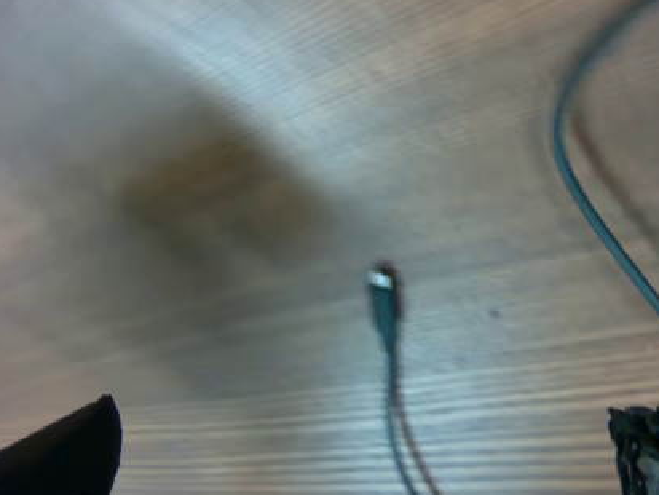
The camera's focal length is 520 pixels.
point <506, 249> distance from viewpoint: 0.202 metres
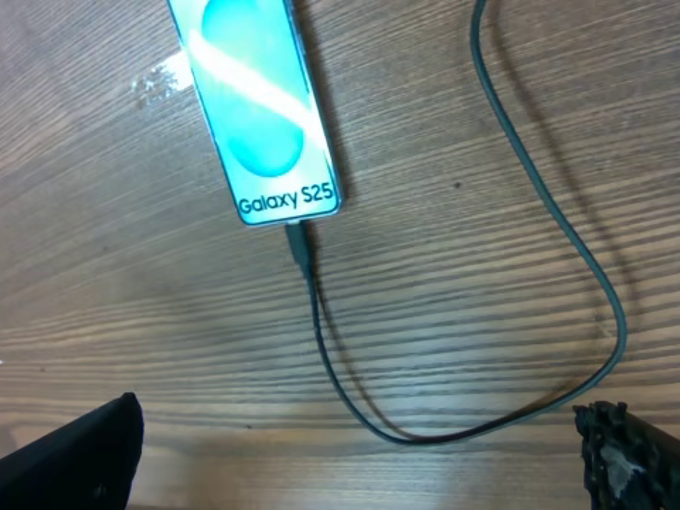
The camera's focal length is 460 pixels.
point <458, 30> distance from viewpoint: 0.198 metres
